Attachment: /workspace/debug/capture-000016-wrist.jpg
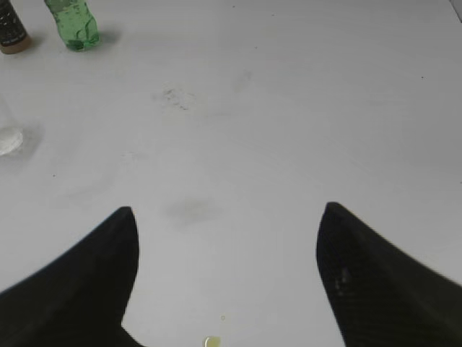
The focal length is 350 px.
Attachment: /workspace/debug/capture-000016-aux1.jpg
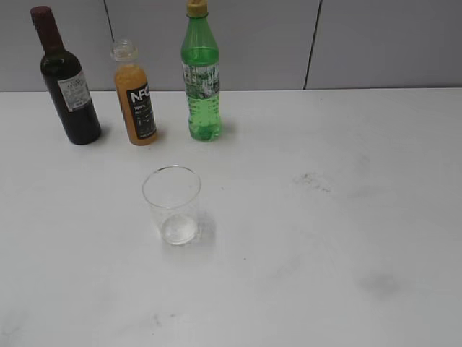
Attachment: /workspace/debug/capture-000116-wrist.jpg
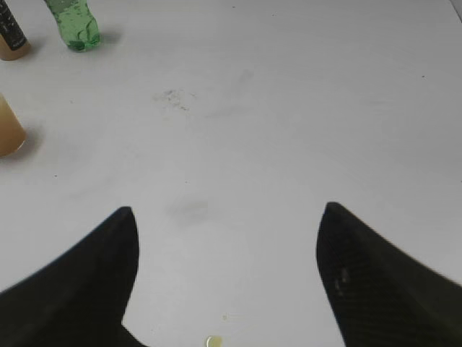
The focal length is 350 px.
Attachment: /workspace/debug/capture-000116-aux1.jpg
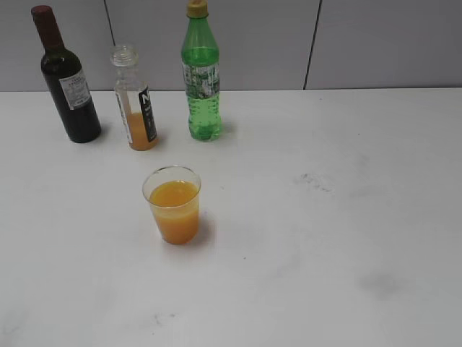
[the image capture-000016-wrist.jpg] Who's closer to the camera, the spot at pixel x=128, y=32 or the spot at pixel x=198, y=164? Closer: the spot at pixel x=198, y=164
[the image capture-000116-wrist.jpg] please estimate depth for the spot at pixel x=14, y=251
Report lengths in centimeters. Approximately 36.3 cm.
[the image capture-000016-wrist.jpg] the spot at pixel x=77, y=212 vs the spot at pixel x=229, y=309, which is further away My answer is the spot at pixel x=77, y=212.
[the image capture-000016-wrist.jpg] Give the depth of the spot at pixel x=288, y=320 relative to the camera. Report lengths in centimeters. The spot at pixel x=288, y=320 sits about 30.6 cm away.
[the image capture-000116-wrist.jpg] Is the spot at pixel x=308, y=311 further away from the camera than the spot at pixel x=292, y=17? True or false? false
